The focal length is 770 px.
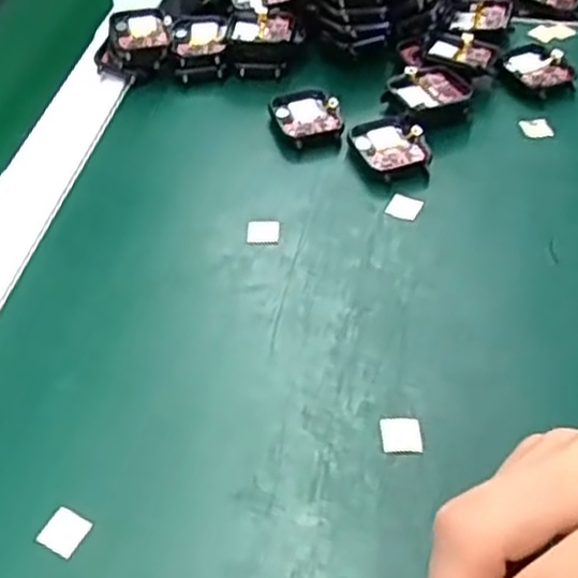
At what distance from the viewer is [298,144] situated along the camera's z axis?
1.443 feet

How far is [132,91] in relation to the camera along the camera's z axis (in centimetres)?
47.9

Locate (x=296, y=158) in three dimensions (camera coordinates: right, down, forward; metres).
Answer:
(0.004, -0.074, 0.439)

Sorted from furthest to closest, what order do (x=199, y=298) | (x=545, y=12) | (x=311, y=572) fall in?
(x=545, y=12) → (x=199, y=298) → (x=311, y=572)

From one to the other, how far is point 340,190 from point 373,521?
0.632ft

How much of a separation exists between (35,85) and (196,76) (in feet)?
4.309

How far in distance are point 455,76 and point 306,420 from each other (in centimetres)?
24.4

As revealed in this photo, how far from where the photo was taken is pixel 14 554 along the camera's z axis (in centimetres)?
28.5

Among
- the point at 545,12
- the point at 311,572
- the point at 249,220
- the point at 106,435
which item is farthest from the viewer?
the point at 545,12

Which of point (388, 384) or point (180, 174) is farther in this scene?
point (180, 174)

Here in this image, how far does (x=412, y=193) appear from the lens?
0.420 meters

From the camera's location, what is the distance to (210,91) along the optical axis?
0.483 m

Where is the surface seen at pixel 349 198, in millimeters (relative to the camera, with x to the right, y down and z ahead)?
(32, -49, 419)

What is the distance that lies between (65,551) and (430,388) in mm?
164

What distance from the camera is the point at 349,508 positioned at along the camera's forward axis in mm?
300

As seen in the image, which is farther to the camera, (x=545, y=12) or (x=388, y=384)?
(x=545, y=12)

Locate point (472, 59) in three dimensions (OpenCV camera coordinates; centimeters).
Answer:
(11.2, -14.1, 48.2)

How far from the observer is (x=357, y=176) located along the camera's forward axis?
16.90 inches

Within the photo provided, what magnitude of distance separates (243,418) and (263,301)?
0.213 feet

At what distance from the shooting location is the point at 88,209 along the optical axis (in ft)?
1.242

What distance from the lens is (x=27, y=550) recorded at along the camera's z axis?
0.287 metres

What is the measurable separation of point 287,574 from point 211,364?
97 millimetres

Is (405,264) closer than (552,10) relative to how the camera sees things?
Yes
